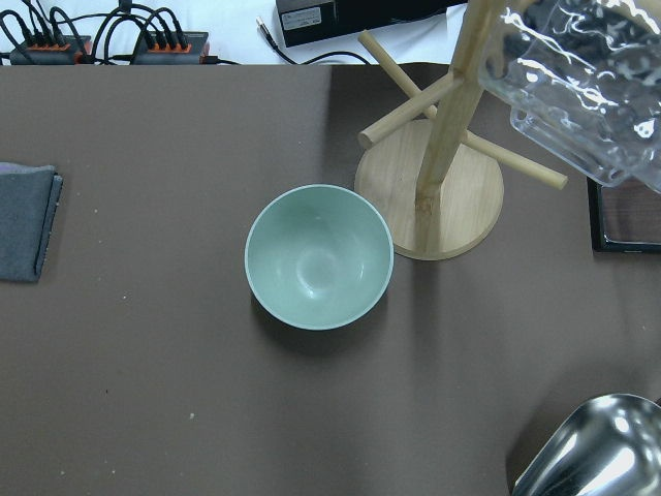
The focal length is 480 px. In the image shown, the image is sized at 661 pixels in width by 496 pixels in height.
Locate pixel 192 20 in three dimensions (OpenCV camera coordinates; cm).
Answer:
(-19.9, -32.4, 68.3)

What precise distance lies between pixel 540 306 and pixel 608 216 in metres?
0.114

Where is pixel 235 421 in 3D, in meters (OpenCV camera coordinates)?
(-0.091, 0.165, 0.451)

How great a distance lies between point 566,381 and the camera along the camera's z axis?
443mm

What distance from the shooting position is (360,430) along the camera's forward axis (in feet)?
1.453

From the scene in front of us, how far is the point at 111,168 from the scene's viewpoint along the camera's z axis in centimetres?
52.4

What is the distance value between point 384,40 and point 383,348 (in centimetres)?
42.9

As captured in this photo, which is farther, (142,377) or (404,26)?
(404,26)

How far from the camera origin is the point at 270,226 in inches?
17.72

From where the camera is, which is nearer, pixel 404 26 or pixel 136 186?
pixel 136 186

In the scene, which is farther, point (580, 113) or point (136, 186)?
point (136, 186)

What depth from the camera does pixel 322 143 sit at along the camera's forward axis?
51.6 centimetres

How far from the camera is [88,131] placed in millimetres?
537

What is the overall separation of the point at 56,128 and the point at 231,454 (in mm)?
405

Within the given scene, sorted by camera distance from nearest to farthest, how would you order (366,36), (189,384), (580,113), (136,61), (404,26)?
(580,113), (366,36), (189,384), (136,61), (404,26)

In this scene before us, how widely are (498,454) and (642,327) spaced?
18.3 centimetres

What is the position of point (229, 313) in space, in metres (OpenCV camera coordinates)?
(-0.102, 0.067, 0.477)

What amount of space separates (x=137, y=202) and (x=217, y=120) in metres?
0.124

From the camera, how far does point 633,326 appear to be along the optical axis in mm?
451

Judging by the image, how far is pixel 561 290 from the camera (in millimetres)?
463

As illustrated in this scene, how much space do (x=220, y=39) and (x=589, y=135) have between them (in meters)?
0.582

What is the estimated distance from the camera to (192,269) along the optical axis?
491 mm

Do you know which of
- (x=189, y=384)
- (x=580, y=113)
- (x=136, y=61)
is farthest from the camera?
(x=136, y=61)
